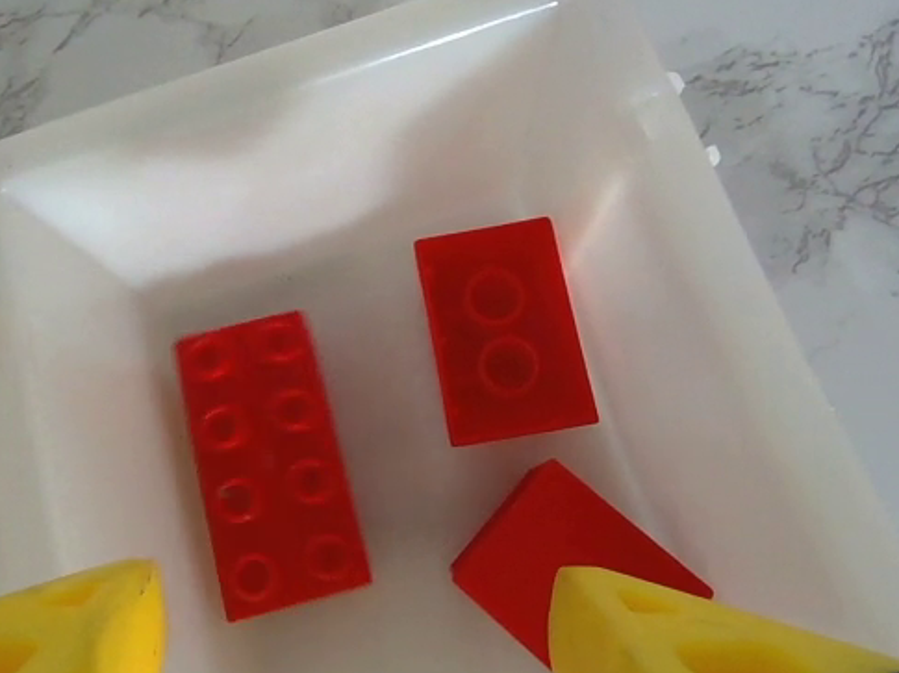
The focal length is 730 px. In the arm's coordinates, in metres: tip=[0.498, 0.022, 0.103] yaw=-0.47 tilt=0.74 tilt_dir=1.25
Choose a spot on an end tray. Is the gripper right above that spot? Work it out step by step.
End tray: pixel (299, 84)
Going straight down, the gripper lands at: (405, 579)
Error right in the picture ≈ -0.011 m
Error up in the picture ≈ 0.081 m
Picture right, in the arm's axes = (cos(yaw), sin(yaw)) = (cos(-0.47), sin(-0.47)) = (0.892, -0.453)
Picture up, in the arm's axes = (-sin(yaw), cos(yaw)) = (0.453, 0.892)
Move = error right × picture right + error up × picture up = -0.011 × (0.892, -0.453) + 0.081 × (0.453, 0.892) = (0.027, 0.077) m
Goal = tip + move = (0.498, 0.022) + (0.027, 0.077) = (0.525, 0.099) m
Distance to move = √(0.027² + 0.077²) = 0.082 m
Lined up (within 0.02 m)? 0.082 ≥ 0.02, so no
